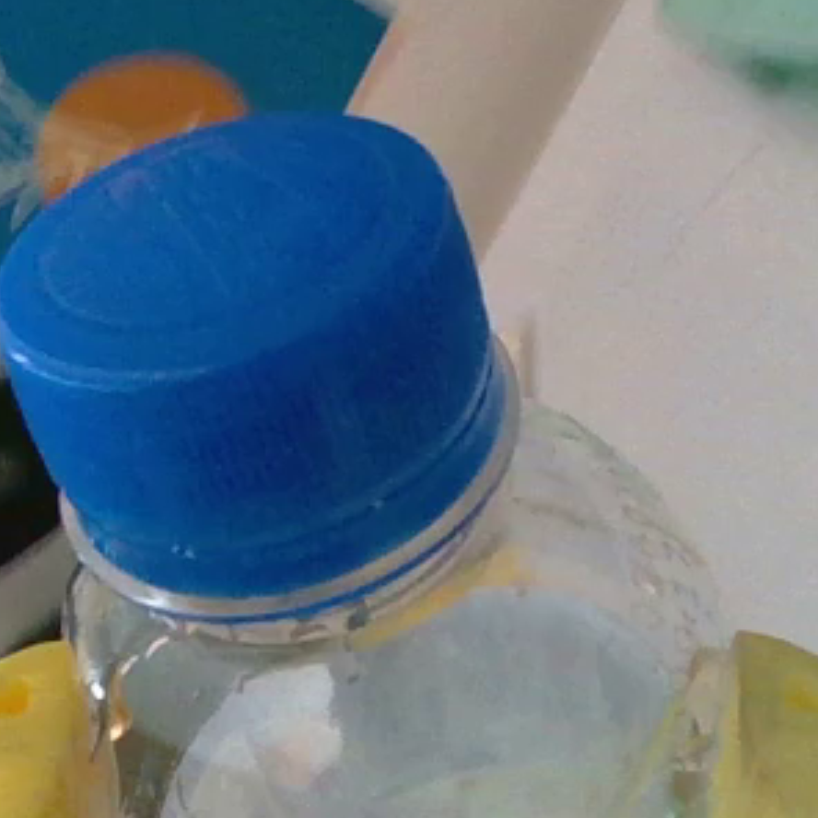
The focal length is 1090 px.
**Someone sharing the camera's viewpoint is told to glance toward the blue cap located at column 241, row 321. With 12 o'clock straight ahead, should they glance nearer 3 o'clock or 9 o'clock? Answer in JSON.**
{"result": "9 o'clock"}

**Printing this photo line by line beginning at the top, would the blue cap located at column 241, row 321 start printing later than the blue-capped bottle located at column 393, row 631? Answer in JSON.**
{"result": "no"}

